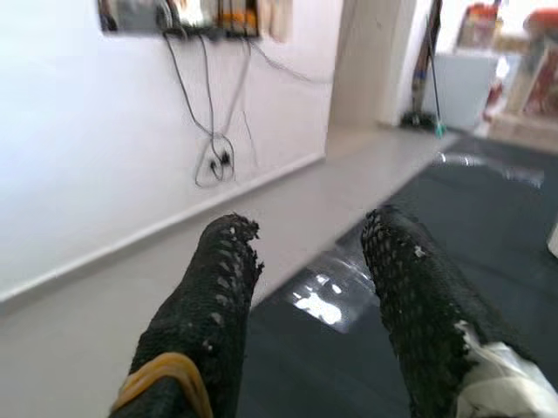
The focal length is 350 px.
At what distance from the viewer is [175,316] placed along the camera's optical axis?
0.063 meters

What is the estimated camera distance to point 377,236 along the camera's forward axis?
90 mm

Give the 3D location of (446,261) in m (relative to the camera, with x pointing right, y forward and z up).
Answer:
(0.034, 0.072, -0.012)

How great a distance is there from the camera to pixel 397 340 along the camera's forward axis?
2.92 inches

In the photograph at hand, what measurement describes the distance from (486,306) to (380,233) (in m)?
0.031

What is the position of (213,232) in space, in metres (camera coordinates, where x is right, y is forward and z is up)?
(-0.016, 0.088, -0.007)

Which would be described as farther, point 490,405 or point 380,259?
point 380,259

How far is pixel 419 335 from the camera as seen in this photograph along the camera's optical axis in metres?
0.065

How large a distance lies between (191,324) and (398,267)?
0.045 meters

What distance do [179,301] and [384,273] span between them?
0.046 metres

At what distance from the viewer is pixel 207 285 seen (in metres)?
0.068

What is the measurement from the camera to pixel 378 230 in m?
0.091

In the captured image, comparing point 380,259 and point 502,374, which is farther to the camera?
point 380,259

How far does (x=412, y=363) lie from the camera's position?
6.7cm

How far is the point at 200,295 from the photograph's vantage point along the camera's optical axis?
65mm

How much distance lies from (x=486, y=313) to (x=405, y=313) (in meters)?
0.015

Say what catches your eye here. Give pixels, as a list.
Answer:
- white wall (104, 131)
